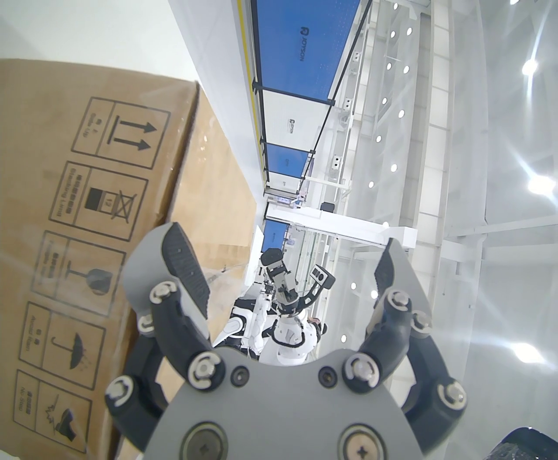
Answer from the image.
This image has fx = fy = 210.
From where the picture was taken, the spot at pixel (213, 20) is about 1.4 meters away.
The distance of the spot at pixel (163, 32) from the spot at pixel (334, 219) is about 8.3 meters.
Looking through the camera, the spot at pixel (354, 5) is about 1.7 meters away.
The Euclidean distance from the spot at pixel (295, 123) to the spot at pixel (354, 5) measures 1.8 meters.
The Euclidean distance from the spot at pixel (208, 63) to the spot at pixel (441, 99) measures 9.5 meters.
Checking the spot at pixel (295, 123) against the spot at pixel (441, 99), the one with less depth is the spot at pixel (295, 123).
